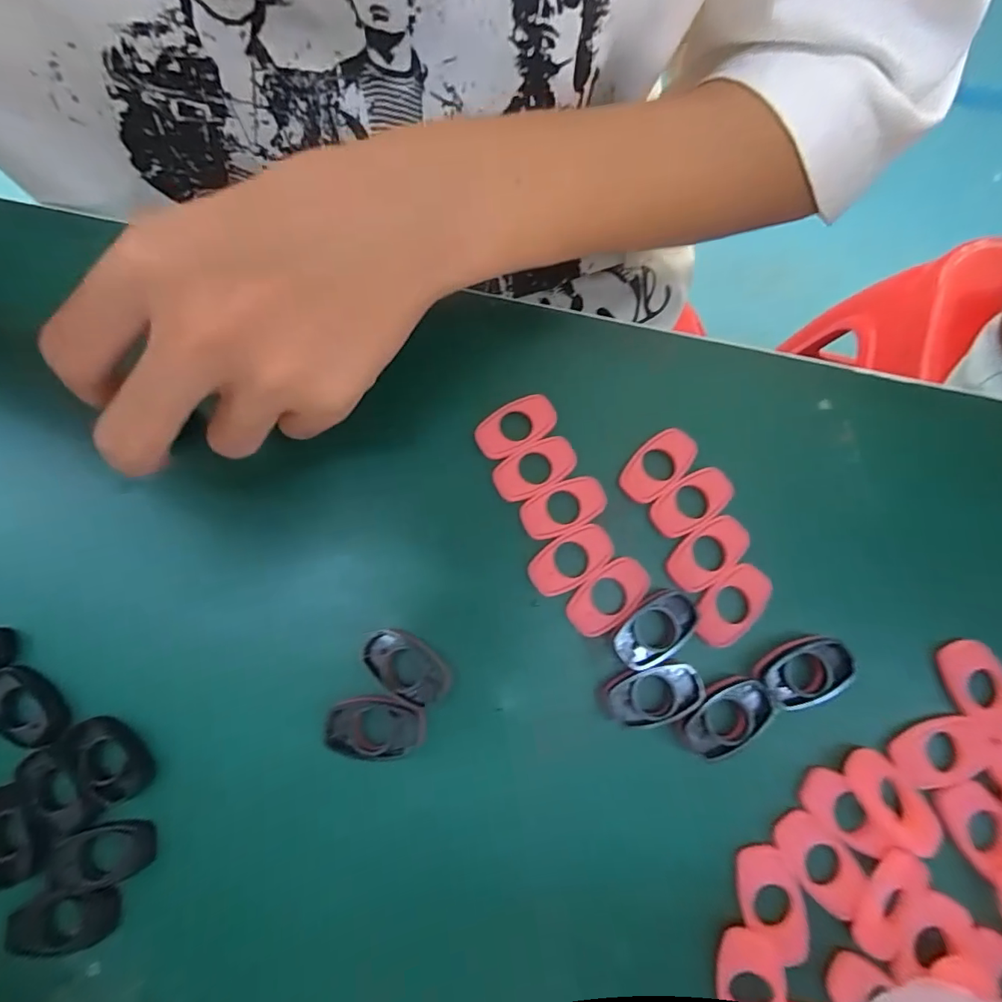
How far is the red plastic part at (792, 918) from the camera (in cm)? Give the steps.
Opposite edges: (758, 844), (789, 967)
Real span ≈ 4.0 cm
Span in the image = √((789 - 758)² + (967 - 844)²) = 127 px
Focal length ≈ 490 px
Depth = focal length · real span / span in the image = 490 · 4.0 / 127 = 15.4 cm
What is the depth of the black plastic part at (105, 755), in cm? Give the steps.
Opposite edges: (90, 717), (131, 798)
Real span ≈ 3.1 cm
Span in the image = √((131 - 90)² + (798 - 717)²) = 91 px
Depth = focal length · real span / span in the image = 490 · 3.1 / 91 = 16.7 cm
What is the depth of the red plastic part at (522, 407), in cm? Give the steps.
Opposite edges: (478, 447), (554, 407)
Real span ≈ 3.4 cm
Span in the image = √((554 - 478)² + (447 - 407)²) = 86 px
Depth = focal length · real span / span in the image = 490 · 3.4 / 86 = 19.4 cm
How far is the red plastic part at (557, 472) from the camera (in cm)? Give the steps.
Opposite edges: (495, 489), (572, 448)
Real span ≈ 3.3 cm
Span in the image = √((572 - 495)² + (489 - 448)²) = 87 px
Depth = focal length · real span / span in the image = 490 · 3.3 / 87 = 18.6 cm
